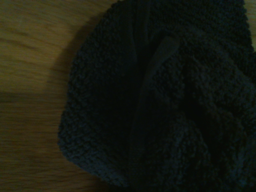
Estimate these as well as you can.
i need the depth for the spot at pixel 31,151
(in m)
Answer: 0.164 m
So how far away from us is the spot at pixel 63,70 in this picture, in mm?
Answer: 166 mm
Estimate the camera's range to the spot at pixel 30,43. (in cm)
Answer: 16.1 cm
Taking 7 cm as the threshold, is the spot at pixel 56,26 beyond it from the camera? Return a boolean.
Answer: True
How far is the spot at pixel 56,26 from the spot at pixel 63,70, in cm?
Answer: 2.9 cm
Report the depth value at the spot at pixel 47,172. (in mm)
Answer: 167 mm
